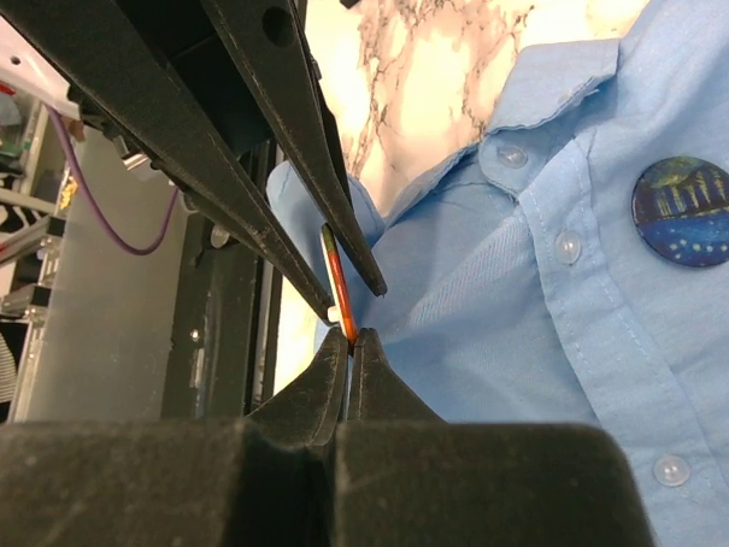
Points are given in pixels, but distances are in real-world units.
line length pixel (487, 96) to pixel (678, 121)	13.8 cm
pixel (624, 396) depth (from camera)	18.8 cm
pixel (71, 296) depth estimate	68.9 cm
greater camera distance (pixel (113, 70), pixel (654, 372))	Pixel (654, 372)
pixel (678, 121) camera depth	18.9 cm
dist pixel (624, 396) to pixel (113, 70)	20.6 cm
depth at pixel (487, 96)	30.7 cm
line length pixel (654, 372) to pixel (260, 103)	17.6 cm
